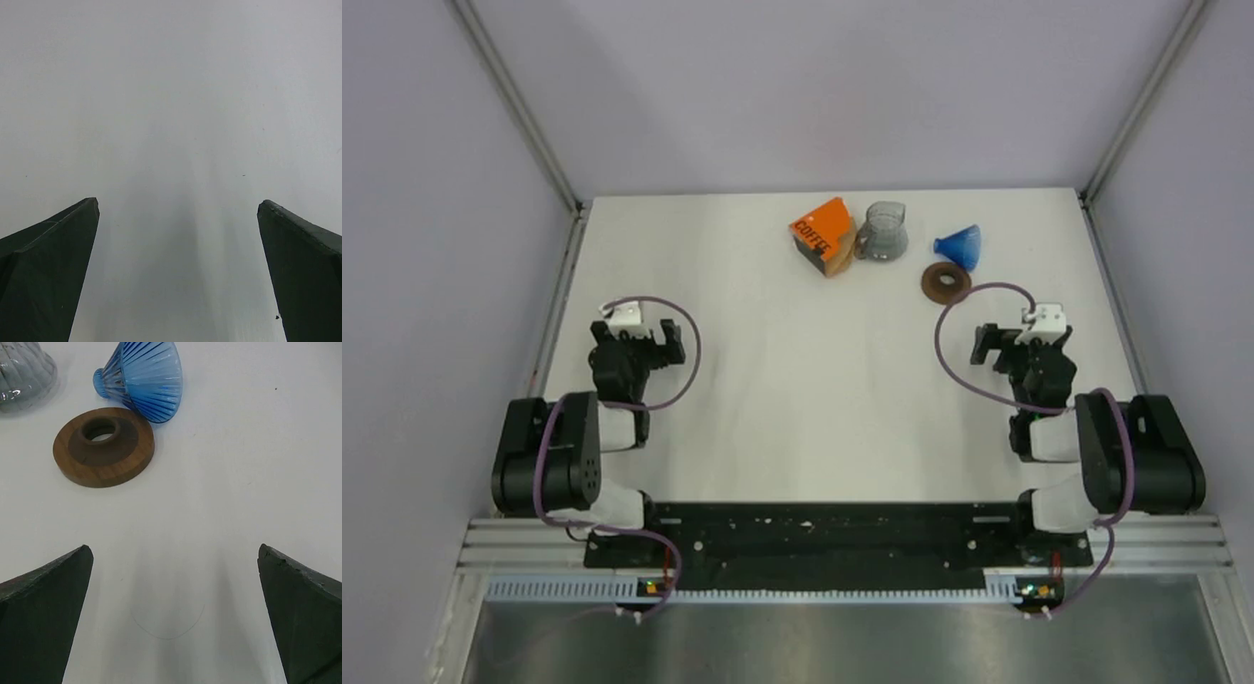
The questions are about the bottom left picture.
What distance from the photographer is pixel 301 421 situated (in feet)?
0.977

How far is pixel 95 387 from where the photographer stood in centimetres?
31.7

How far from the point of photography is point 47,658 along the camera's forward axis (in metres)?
0.101

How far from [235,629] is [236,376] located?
0.993 ft

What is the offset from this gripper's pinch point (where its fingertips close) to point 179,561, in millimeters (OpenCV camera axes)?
(4, 17, 71)

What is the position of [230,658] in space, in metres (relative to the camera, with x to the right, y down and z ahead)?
(0.039, 0.096, 0.181)

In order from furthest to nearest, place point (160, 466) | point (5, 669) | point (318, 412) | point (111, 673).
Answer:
point (318, 412) → point (160, 466) → point (111, 673) → point (5, 669)

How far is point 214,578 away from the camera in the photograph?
21.1cm

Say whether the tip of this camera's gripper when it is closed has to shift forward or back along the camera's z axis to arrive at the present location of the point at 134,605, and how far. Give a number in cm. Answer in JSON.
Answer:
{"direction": "forward", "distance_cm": 5.5}

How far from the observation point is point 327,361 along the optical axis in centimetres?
35.8

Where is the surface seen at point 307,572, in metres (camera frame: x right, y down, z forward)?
(0.053, 0.023, 0.104)

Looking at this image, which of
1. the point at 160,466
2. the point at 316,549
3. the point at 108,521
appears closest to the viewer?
the point at 316,549

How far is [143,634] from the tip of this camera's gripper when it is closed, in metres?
0.080

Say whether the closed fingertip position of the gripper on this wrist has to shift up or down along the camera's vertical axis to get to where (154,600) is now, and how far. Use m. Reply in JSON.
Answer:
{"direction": "down", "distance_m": 0.043}

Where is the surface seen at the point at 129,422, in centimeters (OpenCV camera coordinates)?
(-4.2, -9.2, 28.7)

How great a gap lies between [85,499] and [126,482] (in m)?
0.040

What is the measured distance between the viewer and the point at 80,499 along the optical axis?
25.8cm

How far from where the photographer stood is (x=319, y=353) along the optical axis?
0.368m

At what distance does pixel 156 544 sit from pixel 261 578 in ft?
0.344

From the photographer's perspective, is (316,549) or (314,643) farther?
(316,549)

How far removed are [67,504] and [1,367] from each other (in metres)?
0.162

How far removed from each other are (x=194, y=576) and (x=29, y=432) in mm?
243

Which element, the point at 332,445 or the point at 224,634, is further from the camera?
the point at 332,445

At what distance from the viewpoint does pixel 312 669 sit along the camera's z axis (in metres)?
0.088

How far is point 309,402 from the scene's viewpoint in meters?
0.315

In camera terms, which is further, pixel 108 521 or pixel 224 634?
pixel 108 521

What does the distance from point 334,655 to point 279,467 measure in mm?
214
